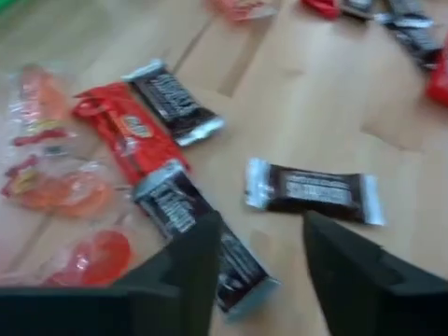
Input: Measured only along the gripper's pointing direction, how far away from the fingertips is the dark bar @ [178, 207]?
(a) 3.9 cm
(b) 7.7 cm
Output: a
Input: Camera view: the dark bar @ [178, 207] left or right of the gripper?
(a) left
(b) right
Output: a
